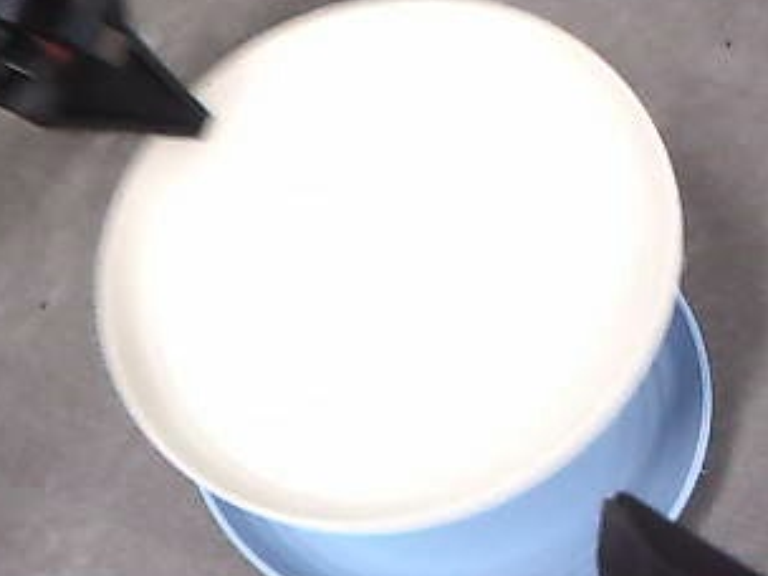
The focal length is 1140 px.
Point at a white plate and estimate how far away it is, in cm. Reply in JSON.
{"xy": [395, 256], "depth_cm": 40.1}
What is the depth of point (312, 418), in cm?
38.2
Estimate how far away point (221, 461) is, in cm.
37.5
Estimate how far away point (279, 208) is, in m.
0.418
